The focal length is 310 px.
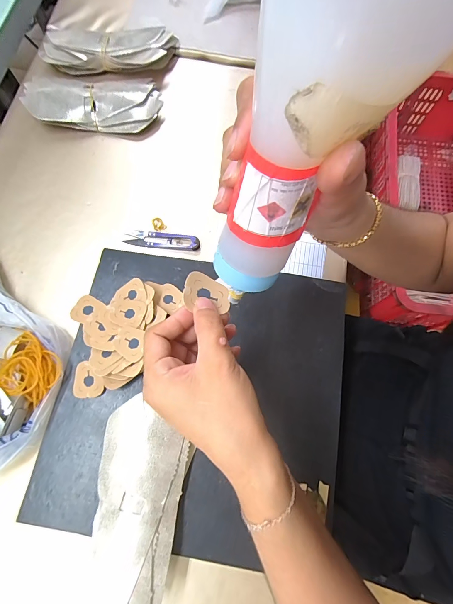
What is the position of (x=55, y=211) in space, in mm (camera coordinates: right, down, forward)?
(-232, -123, 418)

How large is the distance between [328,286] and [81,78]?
0.490m

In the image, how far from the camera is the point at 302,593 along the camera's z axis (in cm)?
18.9

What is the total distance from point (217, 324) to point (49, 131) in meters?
0.437

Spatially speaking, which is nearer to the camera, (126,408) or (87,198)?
(126,408)

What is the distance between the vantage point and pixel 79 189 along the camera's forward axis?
1.407 ft

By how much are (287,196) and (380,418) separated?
0.328m

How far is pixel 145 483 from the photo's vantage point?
11.32 inches

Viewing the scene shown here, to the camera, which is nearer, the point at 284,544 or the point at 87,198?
the point at 284,544

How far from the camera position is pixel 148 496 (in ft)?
0.934

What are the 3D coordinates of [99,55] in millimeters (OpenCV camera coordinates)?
(-192, -372, 466)

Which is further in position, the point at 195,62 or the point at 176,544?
the point at 195,62

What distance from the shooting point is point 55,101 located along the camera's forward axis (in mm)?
440

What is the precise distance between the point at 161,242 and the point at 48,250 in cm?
14.5

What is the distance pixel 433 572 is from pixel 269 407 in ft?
0.693

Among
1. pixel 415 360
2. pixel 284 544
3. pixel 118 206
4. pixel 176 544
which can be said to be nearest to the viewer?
pixel 284 544

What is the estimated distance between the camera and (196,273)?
0.241 m

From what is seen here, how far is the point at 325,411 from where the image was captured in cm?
34.0

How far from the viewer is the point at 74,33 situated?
48.1 cm

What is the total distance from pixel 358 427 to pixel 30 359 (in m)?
0.379

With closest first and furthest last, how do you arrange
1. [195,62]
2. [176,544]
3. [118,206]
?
[176,544]
[118,206]
[195,62]

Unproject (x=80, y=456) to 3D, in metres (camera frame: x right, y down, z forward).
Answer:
(-0.150, 0.158, 0.316)

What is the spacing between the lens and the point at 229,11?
50.7 centimetres
